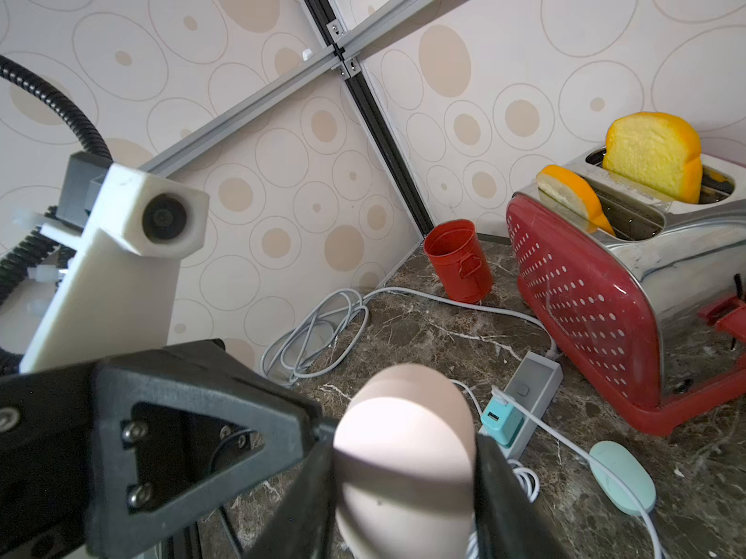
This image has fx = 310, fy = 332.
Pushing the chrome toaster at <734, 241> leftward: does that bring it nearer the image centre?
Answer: Yes
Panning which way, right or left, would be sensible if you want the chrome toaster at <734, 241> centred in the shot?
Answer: Right
